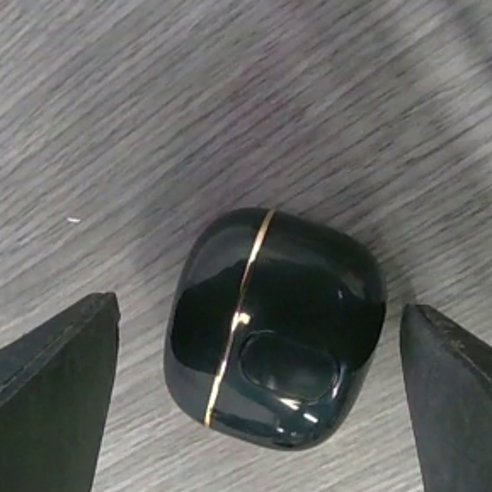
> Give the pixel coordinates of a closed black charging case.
[273, 324]
